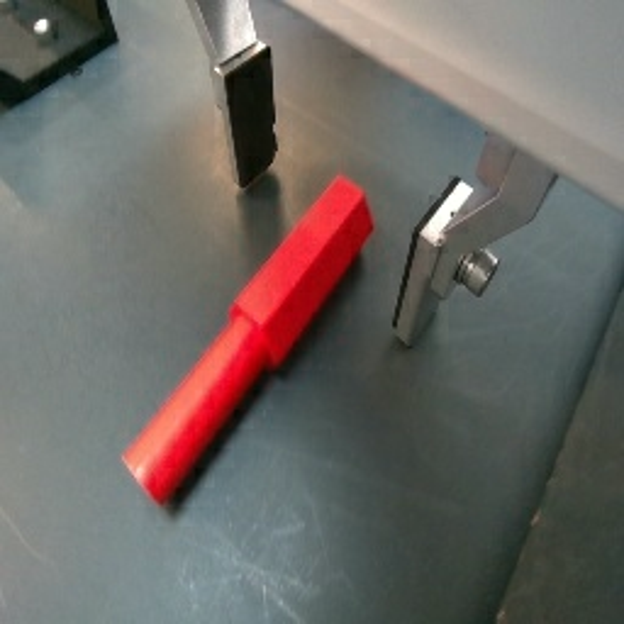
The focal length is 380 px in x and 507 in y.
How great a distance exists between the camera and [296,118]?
0.626ft

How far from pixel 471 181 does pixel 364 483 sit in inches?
4.43

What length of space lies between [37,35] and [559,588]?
30.0 centimetres

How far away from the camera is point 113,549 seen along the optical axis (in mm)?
107

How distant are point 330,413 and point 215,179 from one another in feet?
0.326

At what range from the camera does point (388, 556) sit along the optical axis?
0.340ft

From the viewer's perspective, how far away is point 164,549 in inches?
4.18

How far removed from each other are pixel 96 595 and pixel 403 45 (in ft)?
0.409

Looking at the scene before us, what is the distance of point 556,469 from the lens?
0.338 ft

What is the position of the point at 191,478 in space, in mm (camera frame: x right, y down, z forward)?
(-34, 38, 115)

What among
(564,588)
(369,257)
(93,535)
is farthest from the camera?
(369,257)

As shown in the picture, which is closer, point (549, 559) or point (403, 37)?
point (403, 37)

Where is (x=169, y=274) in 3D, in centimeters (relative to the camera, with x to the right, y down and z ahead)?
(-5.4, -1.1, 15.0)

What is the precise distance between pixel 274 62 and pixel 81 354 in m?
0.155

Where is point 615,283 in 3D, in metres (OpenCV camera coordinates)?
(0.115, -0.008, 0.140)

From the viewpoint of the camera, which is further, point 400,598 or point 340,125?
point 340,125

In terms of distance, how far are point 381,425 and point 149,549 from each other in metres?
0.073

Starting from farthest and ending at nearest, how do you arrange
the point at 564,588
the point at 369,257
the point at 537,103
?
1. the point at 369,257
2. the point at 564,588
3. the point at 537,103

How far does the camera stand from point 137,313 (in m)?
0.142

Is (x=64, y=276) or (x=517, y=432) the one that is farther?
(x=64, y=276)

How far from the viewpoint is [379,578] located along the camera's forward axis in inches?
3.98

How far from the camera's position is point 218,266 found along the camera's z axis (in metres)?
0.151

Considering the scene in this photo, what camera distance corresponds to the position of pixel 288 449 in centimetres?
11.8
